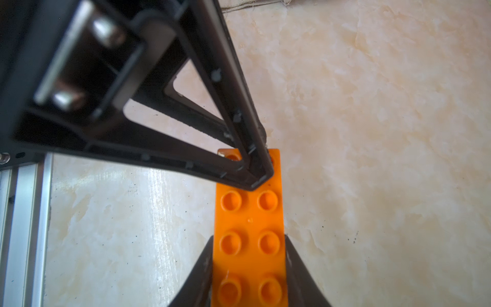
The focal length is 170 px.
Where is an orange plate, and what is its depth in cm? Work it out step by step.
Location: (249, 274)
Edges: (214, 228), (283, 228)
Size in the image = 283 - 214 = 69 px
True size ~ 3.1 cm
Depth = focal length * true size / size in the image = 170 * 3.1 / 69 = 7.6 cm
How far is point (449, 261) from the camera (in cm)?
20.0
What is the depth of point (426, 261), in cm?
19.9
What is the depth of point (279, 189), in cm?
8.3
